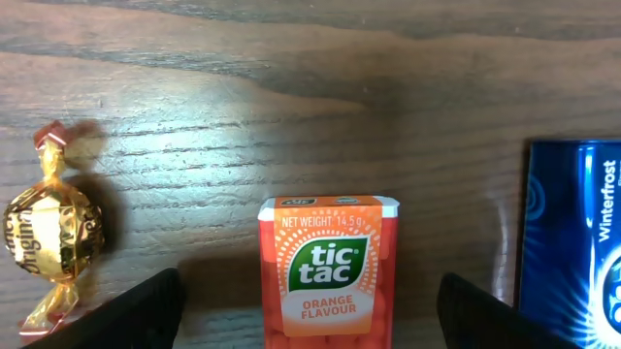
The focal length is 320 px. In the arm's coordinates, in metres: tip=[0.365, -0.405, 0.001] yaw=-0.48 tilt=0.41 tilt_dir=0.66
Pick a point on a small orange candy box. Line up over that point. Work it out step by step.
Small orange candy box: at (326, 234)
Going straight down, the gripper lands at: (305, 291)
Error right in the picture ~ 0.005 m
Error up in the picture ~ 0.022 m
Picture right, in the arm's axes = (cos(yaw), sin(yaw)) = (cos(-0.48), sin(-0.48)) = (0.887, -0.462)
Picture up, in the arm's axes = (-sin(yaw), cos(yaw)) = (0.462, 0.887)
Move = error right * picture right + error up * picture up = 0.005 * (0.887, -0.462) + 0.022 * (0.462, 0.887) = (0.015, 0.017) m
Goal = tip + move = (0.365, -0.405) + (0.015, 0.017) = (0.380, -0.388) m
Distance to move = sqrt(0.015**2 + 0.017**2) = 0.023 m
Already lined up (within 0.02 m)? 0.023 >= 0.02, so no
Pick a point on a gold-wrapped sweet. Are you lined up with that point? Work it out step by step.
Gold-wrapped sweet: at (52, 217)
Going straight down, the gripper lands at: (305, 291)
Error right in the picture ~ -0.068 m
Error up in the picture ~ 0.025 m
Picture right, in the arm's axes = (cos(yaw), sin(yaw)) = (cos(-0.48), sin(-0.48)) = (0.887, -0.462)
Picture up, in the arm's axes = (-sin(yaw), cos(yaw)) = (0.462, 0.887)
Move = error right * picture right + error up * picture up = -0.068 * (0.887, -0.462) + 0.025 * (0.462, 0.887) = (-0.049, 0.054) m
Goal = tip + move = (0.365, -0.405) + (-0.049, 0.054) = (0.316, -0.351) m
Distance to move = sqrt((-0.049)**2 + 0.054**2) = 0.073 m
Lined up (within 0.02 m)? 0.073 >= 0.02, so no
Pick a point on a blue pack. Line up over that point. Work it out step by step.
Blue pack: at (570, 280)
Going straight down, the gripper lands at: (305, 291)
Error right in the picture ~ 0.074 m
Error up in the picture ~ 0.007 m
Picture right, in the arm's axes = (cos(yaw), sin(yaw)) = (cos(-0.48), sin(-0.48)) = (0.887, -0.462)
Picture up, in the arm's axes = (-sin(yaw), cos(yaw)) = (0.462, 0.887)
Move = error right * picture right + error up * picture up = 0.074 * (0.887, -0.462) + 0.007 * (0.462, 0.887) = (0.069, -0.028) m
Goal = tip + move = (0.365, -0.405) + (0.069, -0.028) = (0.434, -0.433) m
Distance to move = sqrt(0.069**2 + (-0.028)**2) = 0.074 m
Already lined up (within 0.02 m)? 0.074 >= 0.02, so no
